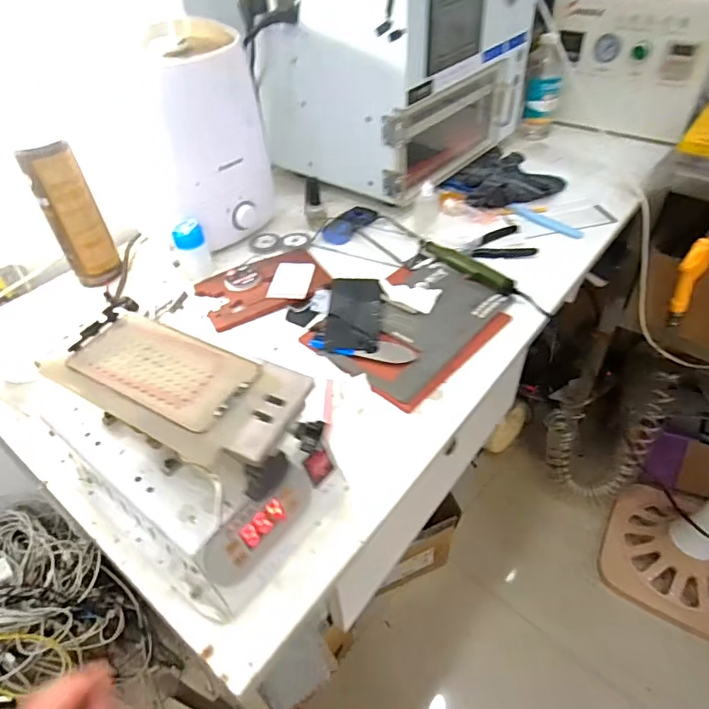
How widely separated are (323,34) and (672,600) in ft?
4.027

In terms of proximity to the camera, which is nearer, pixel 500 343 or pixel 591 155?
pixel 500 343

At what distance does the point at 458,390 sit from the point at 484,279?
0.584ft

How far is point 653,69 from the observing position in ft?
2.829

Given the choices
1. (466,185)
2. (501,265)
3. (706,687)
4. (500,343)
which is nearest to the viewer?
(500,343)

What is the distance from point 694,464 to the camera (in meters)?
1.114

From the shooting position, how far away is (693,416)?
1.176 metres

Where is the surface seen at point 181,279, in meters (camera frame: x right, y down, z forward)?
(-0.242, -0.105, 0.705)

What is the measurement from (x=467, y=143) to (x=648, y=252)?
0.350 metres

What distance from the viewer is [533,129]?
991 mm

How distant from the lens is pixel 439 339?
57.5cm

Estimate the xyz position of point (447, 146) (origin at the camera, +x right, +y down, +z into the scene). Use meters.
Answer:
(0.155, -0.345, 0.839)

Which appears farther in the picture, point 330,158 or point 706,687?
point 706,687

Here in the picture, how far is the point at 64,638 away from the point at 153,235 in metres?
0.704

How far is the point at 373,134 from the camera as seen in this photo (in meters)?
0.723

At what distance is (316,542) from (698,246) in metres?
0.702

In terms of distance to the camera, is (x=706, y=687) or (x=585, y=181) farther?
(x=706, y=687)

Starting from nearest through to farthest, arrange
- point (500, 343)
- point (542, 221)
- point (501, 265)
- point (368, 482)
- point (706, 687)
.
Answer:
1. point (368, 482)
2. point (500, 343)
3. point (501, 265)
4. point (542, 221)
5. point (706, 687)

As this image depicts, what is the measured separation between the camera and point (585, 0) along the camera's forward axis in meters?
0.869

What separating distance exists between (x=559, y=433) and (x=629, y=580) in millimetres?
337

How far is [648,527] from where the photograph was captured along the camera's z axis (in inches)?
43.50

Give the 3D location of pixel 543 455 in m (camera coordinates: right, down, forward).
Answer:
(0.477, 0.255, 1.274)

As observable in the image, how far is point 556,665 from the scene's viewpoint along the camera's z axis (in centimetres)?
102.9
